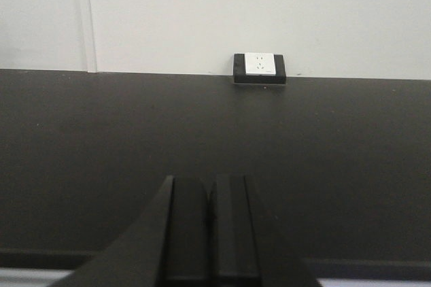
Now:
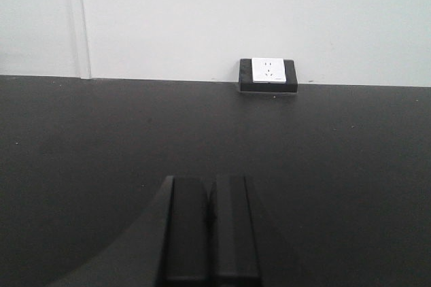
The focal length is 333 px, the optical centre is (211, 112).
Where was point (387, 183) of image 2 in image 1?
[357, 155]
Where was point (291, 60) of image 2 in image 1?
[281, 55]
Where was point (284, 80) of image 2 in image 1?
[274, 73]
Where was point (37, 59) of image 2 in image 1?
[47, 54]
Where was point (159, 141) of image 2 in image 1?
[163, 124]
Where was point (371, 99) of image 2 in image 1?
[352, 90]
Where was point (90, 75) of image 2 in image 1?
[96, 69]
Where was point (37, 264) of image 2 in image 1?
[71, 212]
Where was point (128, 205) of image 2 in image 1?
[141, 171]
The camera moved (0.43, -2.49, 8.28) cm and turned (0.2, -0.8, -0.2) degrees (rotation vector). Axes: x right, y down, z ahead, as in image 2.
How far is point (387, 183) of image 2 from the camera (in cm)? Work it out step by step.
In image 1: (357, 155)
Lens distortion: small
Without the rotation = (357, 155) rotated by (-0.2, 0.8, 0.2) degrees = (362, 157)
Shift in y = 157 - 183 = -26 px
Pixels from centre = 157 - 112 = 45 px
Depth = (focal length * move down - pixels from centre * move ahead) / shift = (333 * (-2.49) - 45 * 8.28) / (-26) = (-829.17 - 372.6) / (-26) = -1201.77 / (-26) = 46.2 cm
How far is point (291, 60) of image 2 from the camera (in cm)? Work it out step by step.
In image 1: (281, 55)
Lens distortion: small
Without the rotation = (281, 55) rotated by (-0.2, 0.8, 0.2) degrees = (286, 56)
Shift in x = 286 - 291 = -5 px, too small to triangulate
Estimated depth: about 88.6 cm
